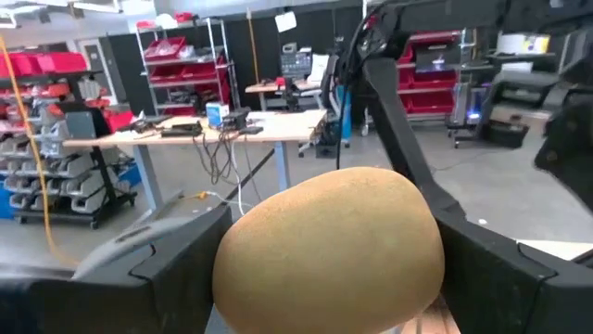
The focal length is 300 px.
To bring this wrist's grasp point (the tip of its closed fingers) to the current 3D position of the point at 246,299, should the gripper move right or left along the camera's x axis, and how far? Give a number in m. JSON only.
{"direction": "left", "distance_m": 0.023}

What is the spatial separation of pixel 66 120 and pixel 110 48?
3.102 metres

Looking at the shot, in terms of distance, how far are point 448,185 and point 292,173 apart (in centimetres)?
151.8

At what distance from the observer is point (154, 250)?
71 mm

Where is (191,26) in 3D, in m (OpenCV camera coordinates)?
(-1.606, -2.142, 4.456)

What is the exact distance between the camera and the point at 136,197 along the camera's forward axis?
2.984 meters

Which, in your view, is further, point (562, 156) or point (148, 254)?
point (562, 156)

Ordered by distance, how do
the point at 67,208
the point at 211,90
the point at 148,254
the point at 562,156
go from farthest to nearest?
1. the point at 211,90
2. the point at 67,208
3. the point at 562,156
4. the point at 148,254

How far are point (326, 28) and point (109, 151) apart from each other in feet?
10.278

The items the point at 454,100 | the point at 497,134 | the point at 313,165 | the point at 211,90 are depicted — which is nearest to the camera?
the point at 497,134

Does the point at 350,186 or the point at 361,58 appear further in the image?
the point at 361,58

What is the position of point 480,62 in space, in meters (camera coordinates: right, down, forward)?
(2.035, -1.201, 3.333)

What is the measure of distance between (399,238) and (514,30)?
11.91 inches

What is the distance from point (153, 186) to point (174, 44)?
9.185 feet

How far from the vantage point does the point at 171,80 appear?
177.91 inches

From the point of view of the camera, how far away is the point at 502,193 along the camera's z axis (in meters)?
2.464

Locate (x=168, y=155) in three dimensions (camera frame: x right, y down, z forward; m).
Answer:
(-1.826, -0.203, 4.183)

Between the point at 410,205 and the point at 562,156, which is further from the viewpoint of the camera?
the point at 562,156

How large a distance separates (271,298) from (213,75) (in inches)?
188.17

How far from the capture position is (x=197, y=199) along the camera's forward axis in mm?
2877

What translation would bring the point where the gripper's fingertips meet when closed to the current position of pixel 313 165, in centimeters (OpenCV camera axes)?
(15.6, -6.7, 325.8)

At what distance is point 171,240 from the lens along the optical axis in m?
0.077

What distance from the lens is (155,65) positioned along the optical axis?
4542 mm

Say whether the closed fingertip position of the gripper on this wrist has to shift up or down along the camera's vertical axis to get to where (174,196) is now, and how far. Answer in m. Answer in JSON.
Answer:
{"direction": "down", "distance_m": 0.237}

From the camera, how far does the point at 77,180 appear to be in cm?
240.8

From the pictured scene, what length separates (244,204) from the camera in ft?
8.883

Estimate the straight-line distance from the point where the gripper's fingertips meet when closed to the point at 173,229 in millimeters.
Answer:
218
